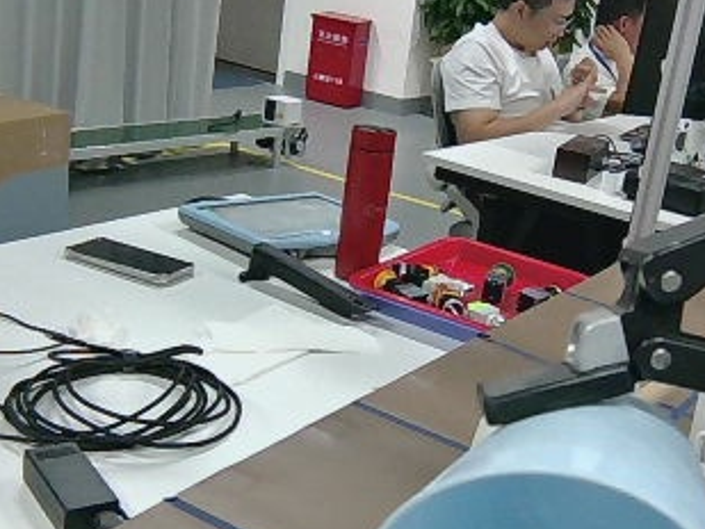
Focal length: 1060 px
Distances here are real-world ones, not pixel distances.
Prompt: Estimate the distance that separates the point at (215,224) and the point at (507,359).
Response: 2.0 ft

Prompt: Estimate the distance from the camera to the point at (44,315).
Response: 4.1 ft

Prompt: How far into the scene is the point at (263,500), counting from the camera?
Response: 2.6 ft

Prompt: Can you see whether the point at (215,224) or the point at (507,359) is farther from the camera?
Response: the point at (215,224)

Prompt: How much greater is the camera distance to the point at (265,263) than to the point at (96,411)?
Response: 1.3 ft

